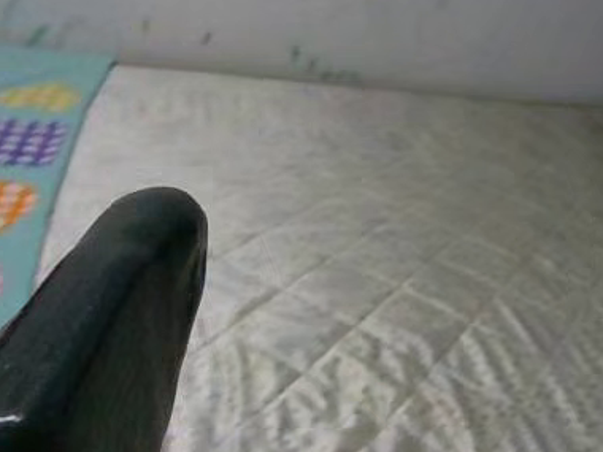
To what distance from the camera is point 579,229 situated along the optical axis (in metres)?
0.961

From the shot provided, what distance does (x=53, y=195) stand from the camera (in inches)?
33.24

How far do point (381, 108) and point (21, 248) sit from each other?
0.765m

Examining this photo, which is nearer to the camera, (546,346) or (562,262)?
(546,346)

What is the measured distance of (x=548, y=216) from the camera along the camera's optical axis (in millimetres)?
984

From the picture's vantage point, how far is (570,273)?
2.786 feet

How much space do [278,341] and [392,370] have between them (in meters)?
0.119

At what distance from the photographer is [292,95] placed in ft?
4.187

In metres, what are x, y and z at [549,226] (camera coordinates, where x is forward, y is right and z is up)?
(0.959, 0.385, 0.000)

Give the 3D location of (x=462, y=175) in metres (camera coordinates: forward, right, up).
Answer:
(1.073, 0.277, 0.087)

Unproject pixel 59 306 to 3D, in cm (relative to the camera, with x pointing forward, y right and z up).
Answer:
(7.1, -2.5, -0.8)

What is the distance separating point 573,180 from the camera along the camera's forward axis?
3.678ft

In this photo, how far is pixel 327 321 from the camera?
70.4 cm

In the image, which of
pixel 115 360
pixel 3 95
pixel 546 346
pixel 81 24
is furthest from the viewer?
pixel 81 24

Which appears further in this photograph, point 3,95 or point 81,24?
point 81,24

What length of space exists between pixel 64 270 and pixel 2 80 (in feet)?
3.803

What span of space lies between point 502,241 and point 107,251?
87.3 centimetres

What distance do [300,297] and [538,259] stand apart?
0.360 metres

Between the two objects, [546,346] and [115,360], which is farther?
[546,346]

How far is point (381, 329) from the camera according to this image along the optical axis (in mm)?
703

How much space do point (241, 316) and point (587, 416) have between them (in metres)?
0.366

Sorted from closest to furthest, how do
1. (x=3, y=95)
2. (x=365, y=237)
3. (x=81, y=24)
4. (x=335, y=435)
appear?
(x=335, y=435), (x=365, y=237), (x=3, y=95), (x=81, y=24)

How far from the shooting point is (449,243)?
2.863ft
